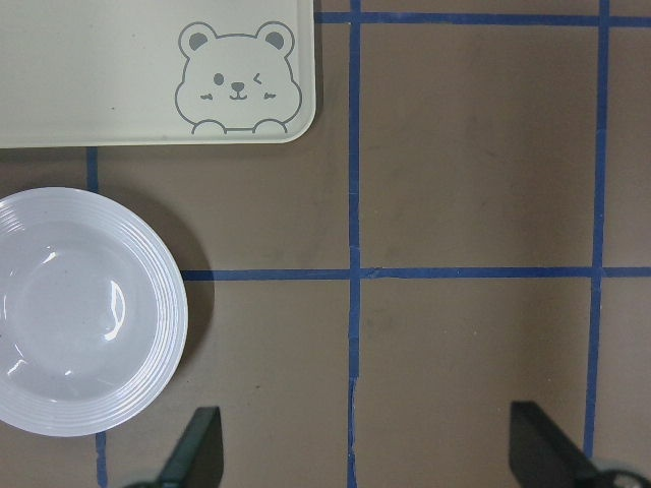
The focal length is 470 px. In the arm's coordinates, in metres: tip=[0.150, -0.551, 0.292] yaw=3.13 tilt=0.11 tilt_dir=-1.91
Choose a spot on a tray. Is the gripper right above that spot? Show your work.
Tray: at (101, 81)
Where the gripper would land: (330, 301)
Error right in the image ≈ -0.206 m
Error up in the image ≈ 0.211 m
Image right, in the arm's axes = (cos(yaw), sin(yaw)) = (cos(3.13), sin(3.13)) = (-1.000, 0.012)
Image up, in the arm's axes = (-sin(yaw), cos(yaw)) = (-0.012, -1.000)
Move = error right × image right + error up × image up = -0.206 × (-1.000, 0.012) + 0.211 × (-0.012, -1.000) = (0.203, -0.213) m
New position = tip + move = (0.150, -0.551) + (0.203, -0.213) = (0.353, -0.764) m
Distance to move = √(0.203² + (-0.213)²) = 0.294 m
Lined up (within 0.02 m)? 0.294 ≥ 0.02, so no
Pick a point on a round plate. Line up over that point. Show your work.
Round plate: at (70, 310)
Where the gripper would land: (330, 301)
Error right in the image ≈ -0.247 m
Error up in the image ≈ -0.002 m
Image right, in the arm's axes = (cos(yaw), sin(yaw)) = (cos(3.13), sin(3.13)) = (-1.000, 0.012)
Image up, in the arm's axes = (-sin(yaw), cos(yaw)) = (-0.012, -1.000)
Move = error right × image right + error up × image up = -0.247 × (-1.000, 0.012) + (-0.002) × (-0.012, -1.000) = (0.247, -0.001) m
New position = tip + move = (0.150, -0.551) + (0.247, -0.001) = (0.397, -0.552) m
Distance to move = √(0.247² + (-0.001)²) = 0.247 m
Lined up already (within 0.02 m)? 0.247 ≥ 0.02, so no
